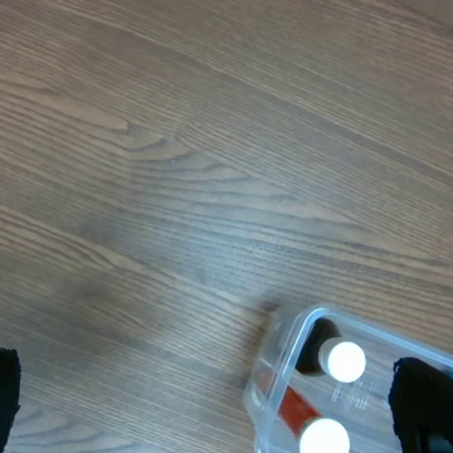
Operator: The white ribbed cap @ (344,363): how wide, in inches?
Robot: 1.4 inches wide.
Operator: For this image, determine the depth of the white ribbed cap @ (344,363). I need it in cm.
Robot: Maybe 30.2 centimetres.
